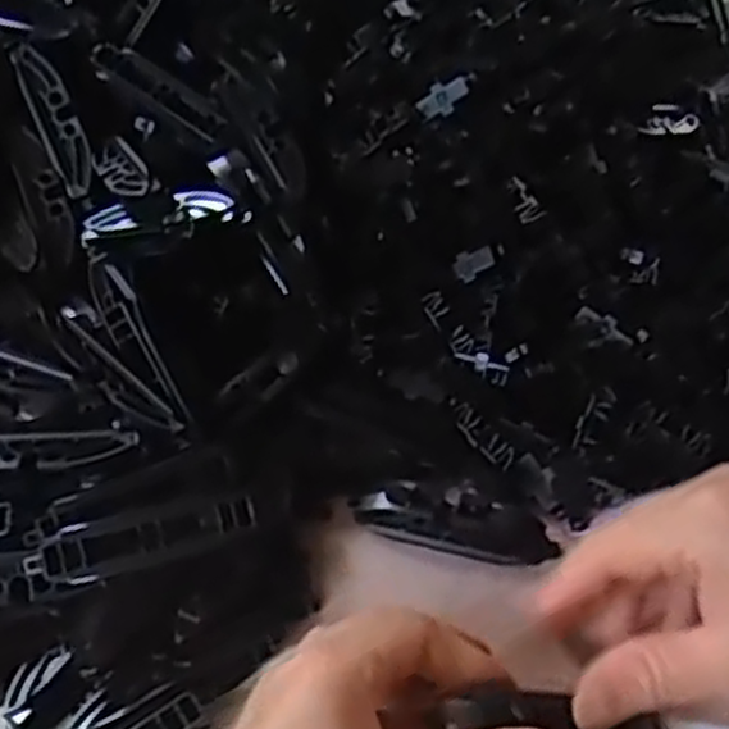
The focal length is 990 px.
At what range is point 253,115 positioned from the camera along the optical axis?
44.2cm

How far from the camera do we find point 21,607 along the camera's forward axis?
36.2cm

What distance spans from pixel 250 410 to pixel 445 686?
150 mm

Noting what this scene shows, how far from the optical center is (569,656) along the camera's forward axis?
35.2 cm

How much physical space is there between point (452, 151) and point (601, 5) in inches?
7.27

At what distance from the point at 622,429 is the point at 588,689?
0.137 metres

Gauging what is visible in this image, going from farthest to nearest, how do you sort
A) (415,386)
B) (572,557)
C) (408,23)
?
1. (408,23)
2. (415,386)
3. (572,557)

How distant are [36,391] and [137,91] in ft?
0.507

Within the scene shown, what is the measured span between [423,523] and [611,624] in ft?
0.262

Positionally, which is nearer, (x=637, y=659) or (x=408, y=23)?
(x=637, y=659)

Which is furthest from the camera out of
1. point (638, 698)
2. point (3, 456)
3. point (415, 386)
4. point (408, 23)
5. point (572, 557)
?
point (408, 23)

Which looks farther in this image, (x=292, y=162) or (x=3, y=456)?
(x=292, y=162)

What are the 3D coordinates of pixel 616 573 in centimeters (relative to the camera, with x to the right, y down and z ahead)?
(7.8, 6.5, 30.6)

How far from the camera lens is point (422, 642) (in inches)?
11.89

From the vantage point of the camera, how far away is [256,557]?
37.9cm

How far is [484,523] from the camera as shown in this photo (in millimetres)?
377

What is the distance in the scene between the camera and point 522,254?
422 millimetres

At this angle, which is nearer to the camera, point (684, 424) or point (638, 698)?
point (638, 698)

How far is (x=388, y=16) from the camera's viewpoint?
0.471 m

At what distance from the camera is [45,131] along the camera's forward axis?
0.453 meters

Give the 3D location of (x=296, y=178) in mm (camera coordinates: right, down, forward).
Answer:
(-29, -79, 424)

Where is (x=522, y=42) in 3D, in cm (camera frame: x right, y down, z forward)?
(7.5, -15.3, 47.3)

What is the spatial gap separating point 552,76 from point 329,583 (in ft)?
0.823
